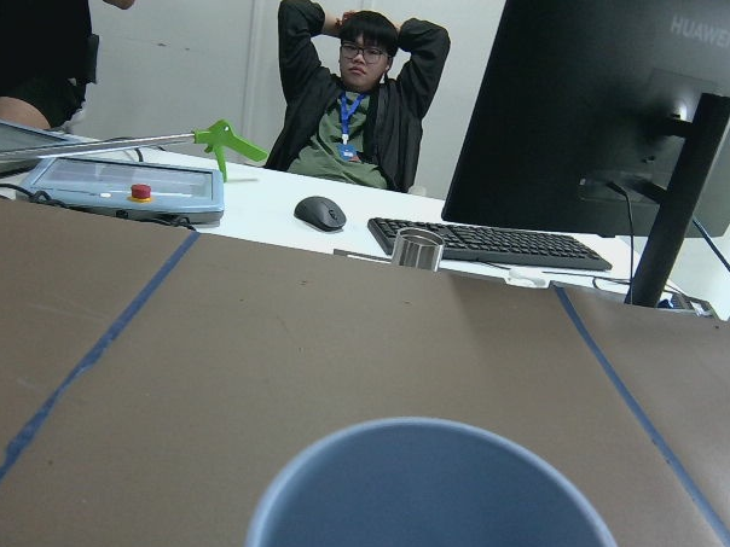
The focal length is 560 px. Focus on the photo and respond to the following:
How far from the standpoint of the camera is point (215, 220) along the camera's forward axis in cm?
89.4

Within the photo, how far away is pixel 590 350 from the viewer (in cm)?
51.2

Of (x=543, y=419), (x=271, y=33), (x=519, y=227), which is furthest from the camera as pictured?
(x=271, y=33)

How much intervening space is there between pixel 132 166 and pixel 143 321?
663 mm

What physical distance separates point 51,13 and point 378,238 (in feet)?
3.764

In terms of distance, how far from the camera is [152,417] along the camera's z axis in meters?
0.330

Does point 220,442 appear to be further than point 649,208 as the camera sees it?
No

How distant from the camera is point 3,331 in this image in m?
0.379

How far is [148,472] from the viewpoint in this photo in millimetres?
291

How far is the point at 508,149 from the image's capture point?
0.647 m

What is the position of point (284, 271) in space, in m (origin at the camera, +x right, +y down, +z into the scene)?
(-0.079, -0.002, 0.550)

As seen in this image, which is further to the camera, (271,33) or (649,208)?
(271,33)

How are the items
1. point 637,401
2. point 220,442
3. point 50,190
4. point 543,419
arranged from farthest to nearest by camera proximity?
point 50,190 > point 637,401 > point 543,419 > point 220,442

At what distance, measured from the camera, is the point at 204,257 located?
0.542 meters

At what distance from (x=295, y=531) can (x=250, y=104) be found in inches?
94.98

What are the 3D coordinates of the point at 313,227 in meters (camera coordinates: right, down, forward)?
(-0.089, -0.080, 0.971)

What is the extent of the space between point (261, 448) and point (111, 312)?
0.601 ft

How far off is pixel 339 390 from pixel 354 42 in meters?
1.637

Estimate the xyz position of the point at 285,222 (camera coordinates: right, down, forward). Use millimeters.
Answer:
(-137, -88, 966)

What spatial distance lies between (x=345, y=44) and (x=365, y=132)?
32.2cm

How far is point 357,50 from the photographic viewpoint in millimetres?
1800

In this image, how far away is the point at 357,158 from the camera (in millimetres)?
1722

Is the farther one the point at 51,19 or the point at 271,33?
the point at 271,33
